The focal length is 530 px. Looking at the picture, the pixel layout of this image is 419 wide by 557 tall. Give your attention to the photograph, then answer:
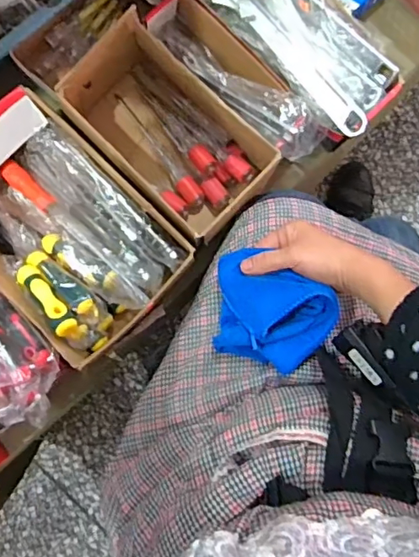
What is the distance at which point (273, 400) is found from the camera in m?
0.49

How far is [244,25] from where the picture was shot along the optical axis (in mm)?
616

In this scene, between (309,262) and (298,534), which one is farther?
(309,262)

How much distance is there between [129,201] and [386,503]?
39.9 cm

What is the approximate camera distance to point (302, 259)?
1.650 feet

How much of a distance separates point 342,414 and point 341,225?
0.22 m

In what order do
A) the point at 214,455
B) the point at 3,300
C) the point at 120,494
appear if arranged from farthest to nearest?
the point at 3,300, the point at 120,494, the point at 214,455

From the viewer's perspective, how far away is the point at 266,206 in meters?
0.58

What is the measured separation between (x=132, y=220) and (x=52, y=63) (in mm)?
223

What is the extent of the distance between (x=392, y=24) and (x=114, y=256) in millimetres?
469

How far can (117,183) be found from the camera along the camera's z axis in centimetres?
59.5

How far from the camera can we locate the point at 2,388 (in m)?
0.52

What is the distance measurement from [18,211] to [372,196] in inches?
28.59

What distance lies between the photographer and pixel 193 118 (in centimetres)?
64.4

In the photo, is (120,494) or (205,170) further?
(205,170)

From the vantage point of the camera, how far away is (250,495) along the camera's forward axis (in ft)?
1.39

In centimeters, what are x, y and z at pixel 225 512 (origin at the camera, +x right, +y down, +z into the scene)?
(1.3, 18.7, 42.0)

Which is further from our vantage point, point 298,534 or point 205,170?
point 205,170

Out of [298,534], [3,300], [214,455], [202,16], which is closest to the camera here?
[298,534]

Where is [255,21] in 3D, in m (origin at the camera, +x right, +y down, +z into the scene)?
(0.053, -0.295, 0.606)

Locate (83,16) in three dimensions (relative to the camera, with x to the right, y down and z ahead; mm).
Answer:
(-153, -317, 644)

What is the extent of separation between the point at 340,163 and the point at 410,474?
77.9cm

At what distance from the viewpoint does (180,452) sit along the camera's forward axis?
1.639ft
